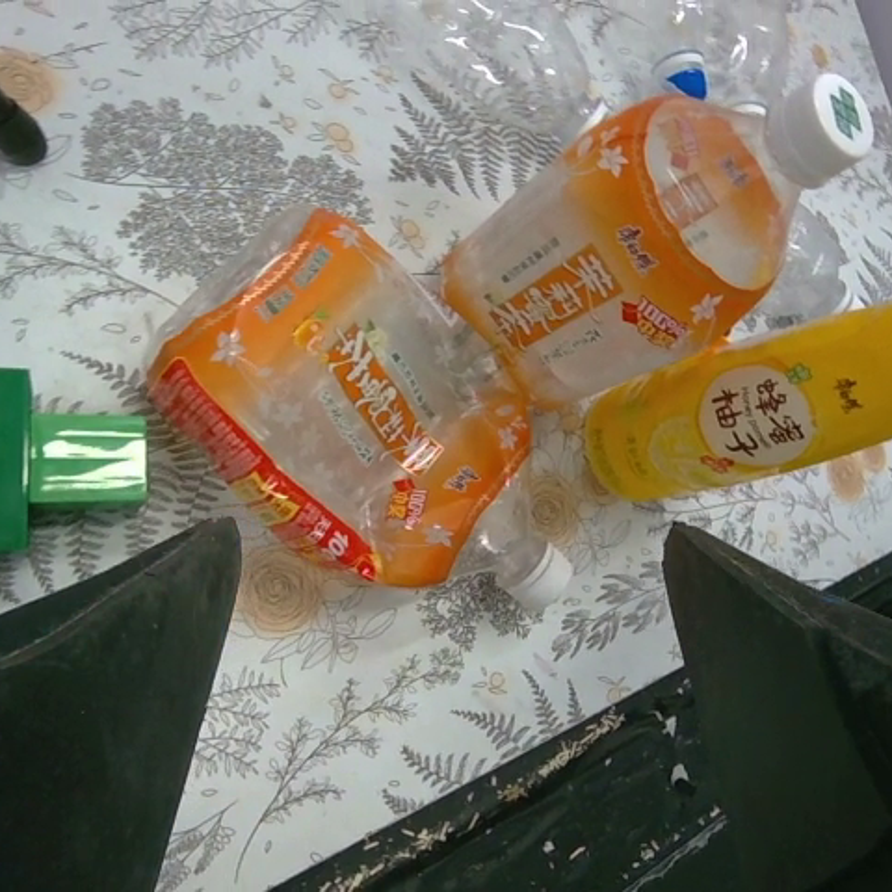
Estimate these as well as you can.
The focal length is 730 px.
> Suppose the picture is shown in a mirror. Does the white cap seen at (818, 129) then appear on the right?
no
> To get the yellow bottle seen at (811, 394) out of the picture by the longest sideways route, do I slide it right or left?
left
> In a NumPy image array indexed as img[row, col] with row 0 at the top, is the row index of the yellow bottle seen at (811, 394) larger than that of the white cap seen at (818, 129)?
yes
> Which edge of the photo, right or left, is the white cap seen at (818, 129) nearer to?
right
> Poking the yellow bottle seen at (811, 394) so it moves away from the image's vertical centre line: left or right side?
left
